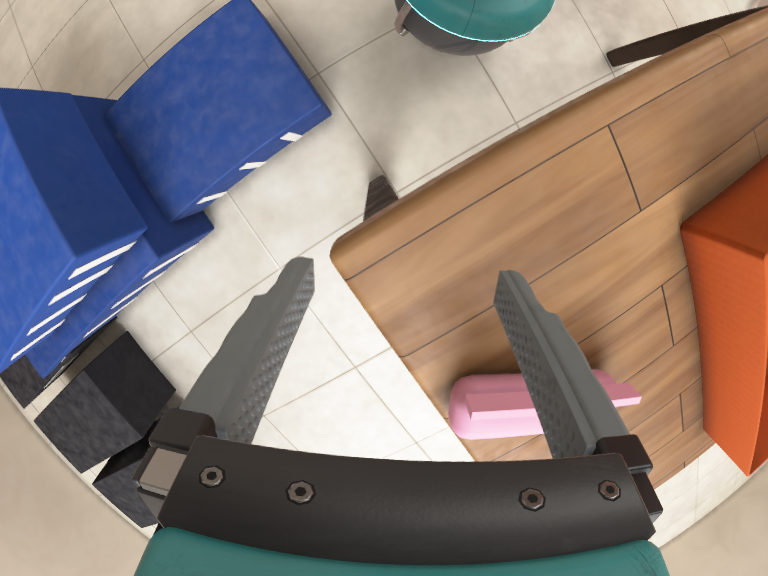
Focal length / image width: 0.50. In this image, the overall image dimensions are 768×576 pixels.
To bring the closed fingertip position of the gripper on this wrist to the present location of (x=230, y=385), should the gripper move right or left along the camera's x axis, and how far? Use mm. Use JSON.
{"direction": "left", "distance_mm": 48}

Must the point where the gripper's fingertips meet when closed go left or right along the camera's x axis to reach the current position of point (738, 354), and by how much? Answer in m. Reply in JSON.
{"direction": "right", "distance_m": 0.368}

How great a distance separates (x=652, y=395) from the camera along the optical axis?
0.38 meters

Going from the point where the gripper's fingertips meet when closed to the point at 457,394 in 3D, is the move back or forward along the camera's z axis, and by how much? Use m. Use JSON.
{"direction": "forward", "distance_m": 0.161}

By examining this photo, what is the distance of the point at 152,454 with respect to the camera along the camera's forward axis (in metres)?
0.06

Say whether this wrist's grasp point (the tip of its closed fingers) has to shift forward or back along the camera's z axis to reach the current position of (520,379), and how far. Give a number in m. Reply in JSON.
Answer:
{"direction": "forward", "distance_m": 0.166}

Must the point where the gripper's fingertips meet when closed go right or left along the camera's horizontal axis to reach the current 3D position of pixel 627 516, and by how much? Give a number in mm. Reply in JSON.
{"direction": "right", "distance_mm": 31}

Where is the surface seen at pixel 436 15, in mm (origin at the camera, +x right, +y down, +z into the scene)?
(103, -534, 616)

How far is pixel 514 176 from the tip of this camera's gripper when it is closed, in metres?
0.18

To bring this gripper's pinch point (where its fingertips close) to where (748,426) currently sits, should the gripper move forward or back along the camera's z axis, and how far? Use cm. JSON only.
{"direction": "forward", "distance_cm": 12.0}

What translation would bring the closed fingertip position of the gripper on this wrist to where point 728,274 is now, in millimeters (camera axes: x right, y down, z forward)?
(314, -9, 90)

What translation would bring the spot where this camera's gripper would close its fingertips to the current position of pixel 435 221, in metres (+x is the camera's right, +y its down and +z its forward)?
(0.032, -0.051, 0.140)

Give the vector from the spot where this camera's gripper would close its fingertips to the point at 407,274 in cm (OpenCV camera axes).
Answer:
(1.0, -0.8, 15.5)

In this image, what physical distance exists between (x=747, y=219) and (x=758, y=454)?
35.7 cm

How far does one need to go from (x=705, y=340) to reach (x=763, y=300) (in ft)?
0.48

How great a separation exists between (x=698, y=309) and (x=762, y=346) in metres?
0.10

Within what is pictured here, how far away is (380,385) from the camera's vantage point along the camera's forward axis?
130.8 cm

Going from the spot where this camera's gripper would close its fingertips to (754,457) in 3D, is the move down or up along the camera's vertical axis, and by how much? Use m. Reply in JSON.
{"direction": "down", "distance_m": 0.240}

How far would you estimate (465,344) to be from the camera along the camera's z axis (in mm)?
347

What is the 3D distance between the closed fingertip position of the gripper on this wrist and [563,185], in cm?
21.4
